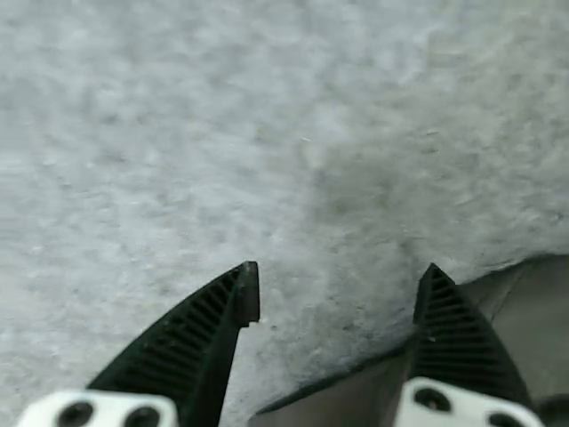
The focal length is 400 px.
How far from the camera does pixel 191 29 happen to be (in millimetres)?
123

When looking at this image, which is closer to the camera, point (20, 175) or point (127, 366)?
point (127, 366)

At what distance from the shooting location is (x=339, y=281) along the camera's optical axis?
16.6cm

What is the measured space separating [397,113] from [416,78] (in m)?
0.012

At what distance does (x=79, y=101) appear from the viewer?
0.135m

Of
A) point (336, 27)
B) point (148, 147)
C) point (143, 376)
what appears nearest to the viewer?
point (143, 376)

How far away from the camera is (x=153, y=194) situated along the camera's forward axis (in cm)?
15.2

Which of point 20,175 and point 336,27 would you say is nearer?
point 336,27

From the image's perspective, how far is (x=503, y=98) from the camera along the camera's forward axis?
131 mm

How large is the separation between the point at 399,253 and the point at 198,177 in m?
0.083

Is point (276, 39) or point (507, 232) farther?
point (507, 232)

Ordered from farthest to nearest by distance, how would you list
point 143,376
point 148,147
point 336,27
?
point 148,147
point 336,27
point 143,376

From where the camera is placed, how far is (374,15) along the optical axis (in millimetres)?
120

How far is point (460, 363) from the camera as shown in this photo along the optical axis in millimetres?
86

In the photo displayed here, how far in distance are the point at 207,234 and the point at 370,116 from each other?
2.95 inches

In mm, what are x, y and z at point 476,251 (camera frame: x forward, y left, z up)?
(160, -80, -17)

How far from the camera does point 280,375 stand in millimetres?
192

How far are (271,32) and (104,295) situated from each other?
0.126m

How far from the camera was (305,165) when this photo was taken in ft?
0.472

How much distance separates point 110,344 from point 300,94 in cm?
13.8

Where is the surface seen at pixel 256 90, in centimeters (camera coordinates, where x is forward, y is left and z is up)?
(13.4, 0.6, 3.9)

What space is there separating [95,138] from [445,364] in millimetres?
126

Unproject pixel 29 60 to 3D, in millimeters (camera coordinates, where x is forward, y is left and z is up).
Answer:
(128, 77, 47)
